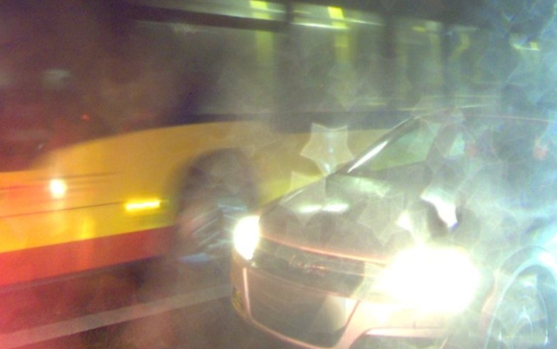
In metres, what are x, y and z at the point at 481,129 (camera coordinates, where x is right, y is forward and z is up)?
(1.46, 5.19, 0.32)

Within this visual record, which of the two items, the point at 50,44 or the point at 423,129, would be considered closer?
the point at 50,44

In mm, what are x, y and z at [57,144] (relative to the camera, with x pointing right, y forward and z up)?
(-1474, 4637, 192)

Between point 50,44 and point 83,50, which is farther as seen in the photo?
point 83,50

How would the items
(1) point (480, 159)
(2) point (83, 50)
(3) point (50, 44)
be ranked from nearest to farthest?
(3) point (50, 44) → (2) point (83, 50) → (1) point (480, 159)

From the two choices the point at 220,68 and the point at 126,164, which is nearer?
the point at 126,164

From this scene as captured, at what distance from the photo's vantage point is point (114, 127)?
4.92 meters

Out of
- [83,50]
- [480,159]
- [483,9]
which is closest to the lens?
[83,50]

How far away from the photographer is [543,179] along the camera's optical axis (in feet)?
13.7

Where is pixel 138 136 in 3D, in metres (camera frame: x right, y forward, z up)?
(-1.02, 5.06, 0.26)

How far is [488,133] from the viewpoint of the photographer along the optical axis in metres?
5.29

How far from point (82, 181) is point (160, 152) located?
680 mm

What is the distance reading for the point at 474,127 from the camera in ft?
15.5

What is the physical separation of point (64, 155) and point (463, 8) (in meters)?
5.49

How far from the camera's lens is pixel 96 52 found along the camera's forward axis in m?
4.86

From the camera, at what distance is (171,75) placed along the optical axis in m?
5.31

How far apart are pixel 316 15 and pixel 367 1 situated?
3.34 feet

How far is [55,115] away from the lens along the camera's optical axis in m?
4.67

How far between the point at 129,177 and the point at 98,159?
302 millimetres

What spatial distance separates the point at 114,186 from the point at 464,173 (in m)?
2.61

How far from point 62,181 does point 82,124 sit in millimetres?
399

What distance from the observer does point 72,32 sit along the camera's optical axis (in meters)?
4.90

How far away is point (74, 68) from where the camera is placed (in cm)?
484
